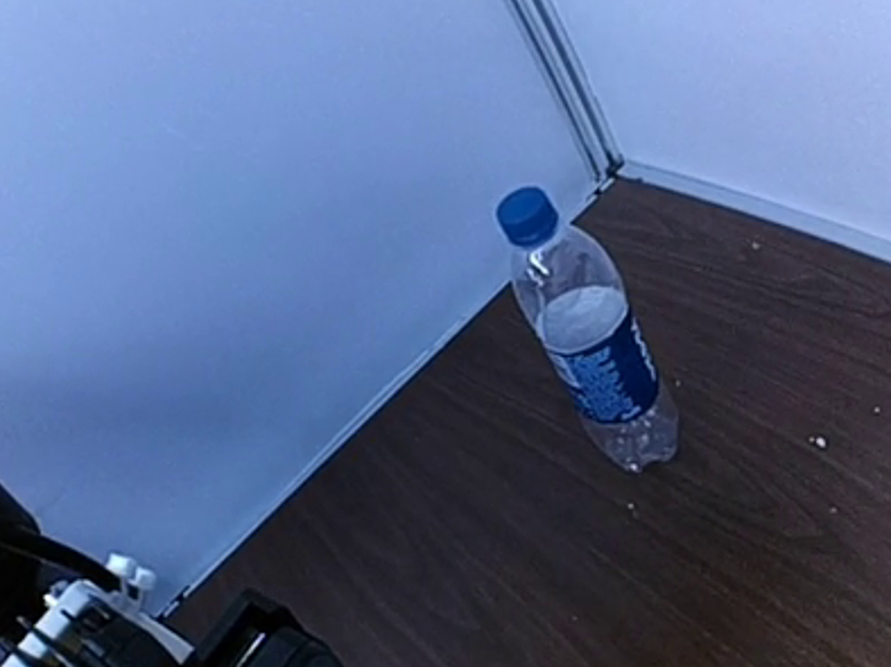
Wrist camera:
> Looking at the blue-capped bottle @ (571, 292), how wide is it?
about 5.5 cm
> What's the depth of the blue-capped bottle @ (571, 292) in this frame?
about 42.1 cm
